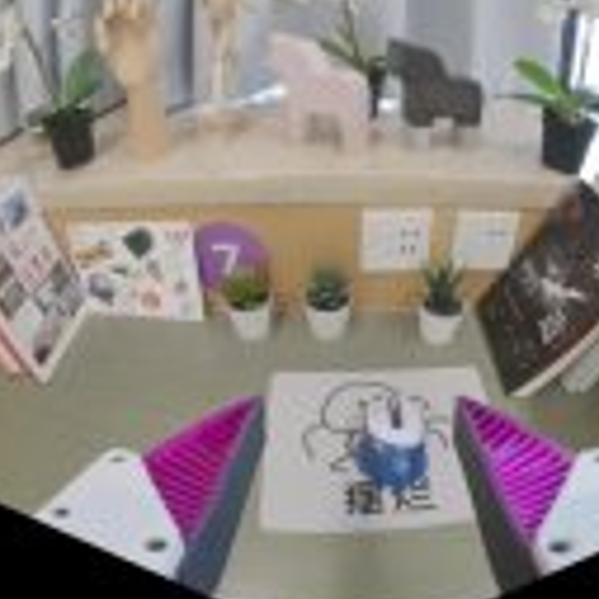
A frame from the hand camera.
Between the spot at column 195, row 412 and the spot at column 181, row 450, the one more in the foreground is the spot at column 181, row 450.
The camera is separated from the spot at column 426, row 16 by 62.2 cm.
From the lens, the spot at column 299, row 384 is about 50.0 cm away.
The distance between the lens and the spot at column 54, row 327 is 53.0 cm.
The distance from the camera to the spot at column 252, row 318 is 53.0 cm.
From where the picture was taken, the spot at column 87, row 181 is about 49.5 cm away.
